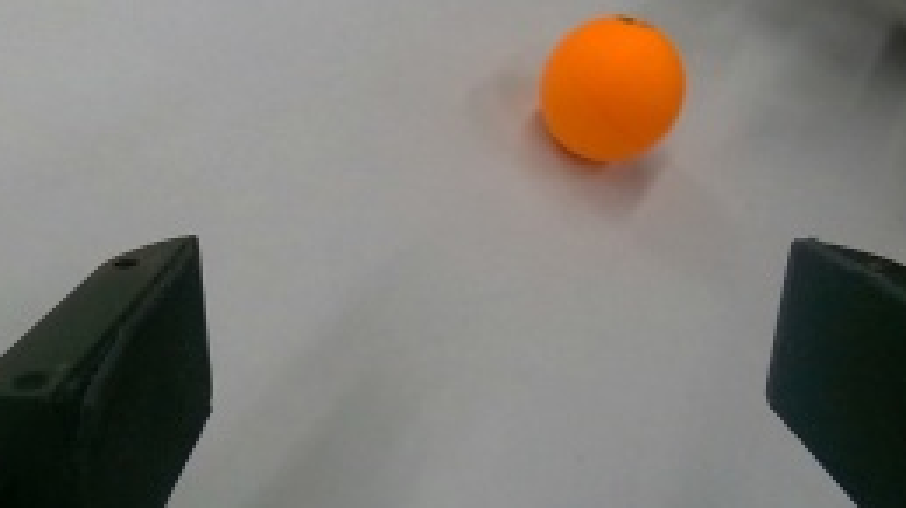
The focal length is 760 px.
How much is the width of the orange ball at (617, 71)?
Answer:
around 3.8 cm
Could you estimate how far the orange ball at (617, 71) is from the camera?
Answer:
around 19.9 cm
